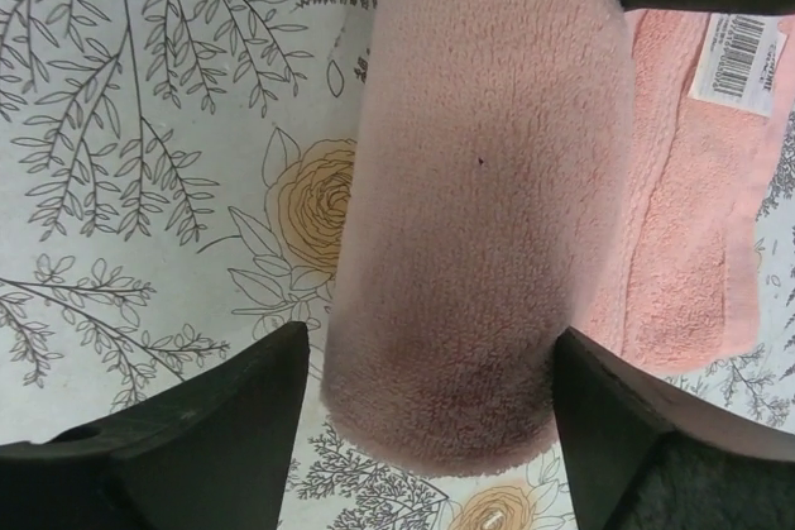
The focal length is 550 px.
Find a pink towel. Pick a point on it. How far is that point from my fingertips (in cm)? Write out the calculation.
Where the fingertips would meet: at (425, 333), depth ≈ 14.9 cm
Pink towel: at (496, 117), depth ≈ 11.1 cm
Ahead = object depth − fingertip depth = 11.1 − 14.9 = -3.8 cm
Right of the fingertips ≈ 1.5 cm
Down from the fingertips ≈ -4.8 cm
Straight-line distance = √(ahead² + right² + down²) = √((-3.8)² + 1.5² + (-4.8)²) = 6.3 cm
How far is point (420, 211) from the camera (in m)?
0.117
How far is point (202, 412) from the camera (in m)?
0.085
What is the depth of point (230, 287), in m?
0.154
